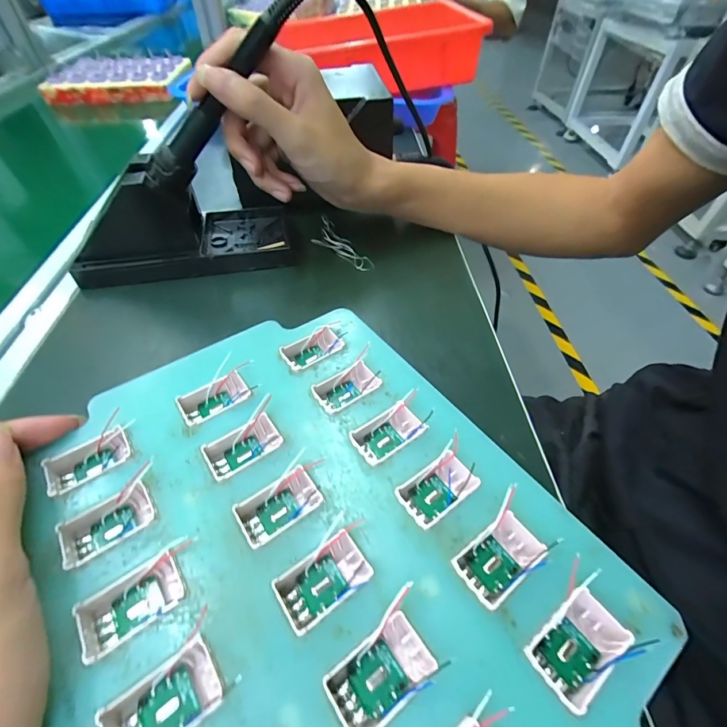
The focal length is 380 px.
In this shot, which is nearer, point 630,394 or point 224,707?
point 224,707

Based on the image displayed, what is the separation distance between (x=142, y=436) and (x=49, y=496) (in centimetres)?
3.7

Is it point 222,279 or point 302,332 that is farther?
point 222,279

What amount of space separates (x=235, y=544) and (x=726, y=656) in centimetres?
31.8

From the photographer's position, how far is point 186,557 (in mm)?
136

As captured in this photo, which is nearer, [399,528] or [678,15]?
[399,528]

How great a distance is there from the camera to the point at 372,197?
290mm

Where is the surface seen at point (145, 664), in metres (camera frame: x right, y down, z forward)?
(-0.067, 0.092, 0.117)

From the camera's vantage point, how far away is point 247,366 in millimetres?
193

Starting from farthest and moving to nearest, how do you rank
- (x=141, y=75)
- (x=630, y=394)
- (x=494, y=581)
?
(x=141, y=75)
(x=630, y=394)
(x=494, y=581)

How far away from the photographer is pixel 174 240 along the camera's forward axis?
298mm

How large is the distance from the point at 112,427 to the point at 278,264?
0.18 m

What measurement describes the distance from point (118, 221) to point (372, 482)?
0.26 m

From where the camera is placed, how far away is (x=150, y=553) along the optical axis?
0.14 meters

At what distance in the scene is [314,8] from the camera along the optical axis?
99.4cm

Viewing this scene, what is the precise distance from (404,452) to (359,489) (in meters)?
0.03

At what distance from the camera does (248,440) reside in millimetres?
177

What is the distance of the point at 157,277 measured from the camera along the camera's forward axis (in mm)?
290

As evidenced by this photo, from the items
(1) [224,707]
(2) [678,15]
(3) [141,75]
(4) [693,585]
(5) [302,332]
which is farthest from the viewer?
(2) [678,15]

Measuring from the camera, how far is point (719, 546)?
0.866ft

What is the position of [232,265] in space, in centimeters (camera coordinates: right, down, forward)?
(-10.2, -7.6, 29.6)

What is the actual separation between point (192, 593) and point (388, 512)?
0.240 feet

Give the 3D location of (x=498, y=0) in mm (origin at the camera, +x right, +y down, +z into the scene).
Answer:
(356, -956, 1002)
